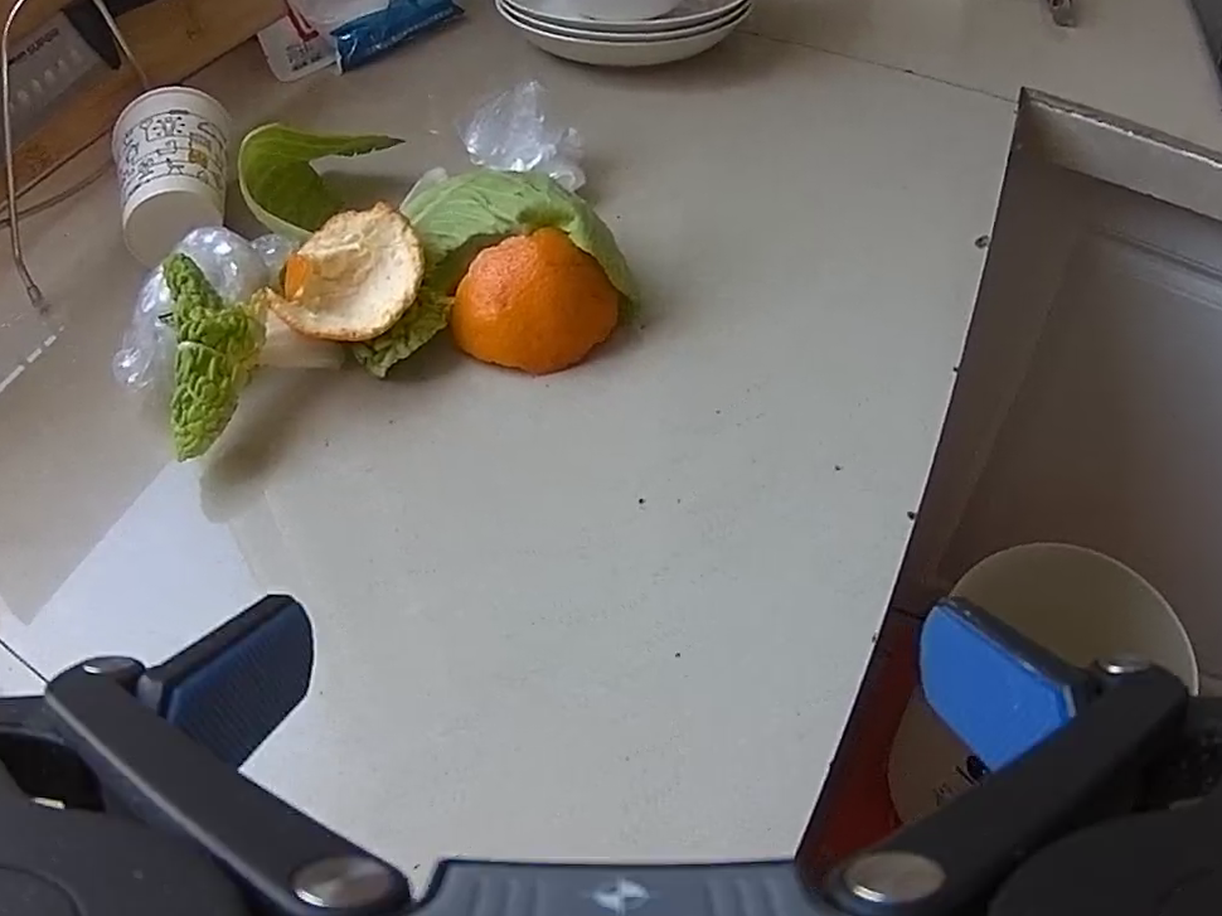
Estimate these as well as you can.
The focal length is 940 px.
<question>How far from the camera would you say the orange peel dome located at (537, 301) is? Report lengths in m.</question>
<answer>Roughly 0.386 m</answer>
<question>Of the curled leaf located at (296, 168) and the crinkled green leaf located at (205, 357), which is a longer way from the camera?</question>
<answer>The curled leaf</answer>
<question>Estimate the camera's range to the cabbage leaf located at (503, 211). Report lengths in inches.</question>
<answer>Roughly 15.6 in</answer>
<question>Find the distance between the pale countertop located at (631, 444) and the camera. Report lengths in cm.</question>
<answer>Roughly 37.2 cm</answer>
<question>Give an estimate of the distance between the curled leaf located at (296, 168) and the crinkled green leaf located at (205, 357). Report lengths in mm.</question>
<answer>Roughly 173 mm</answer>
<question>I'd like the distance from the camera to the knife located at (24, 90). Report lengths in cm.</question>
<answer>Roughly 40.6 cm</answer>
